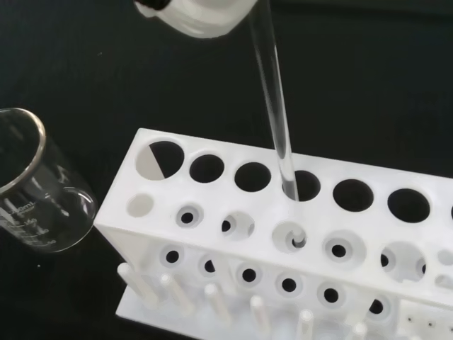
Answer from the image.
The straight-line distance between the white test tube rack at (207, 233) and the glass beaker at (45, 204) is 122 mm.
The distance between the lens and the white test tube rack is 236 mm.
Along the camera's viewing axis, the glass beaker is 289 mm out.
